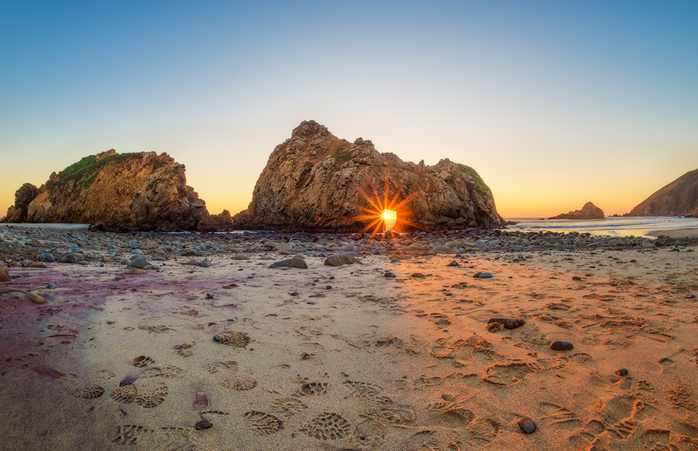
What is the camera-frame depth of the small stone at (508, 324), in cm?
318.8
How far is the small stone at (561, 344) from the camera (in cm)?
263.1
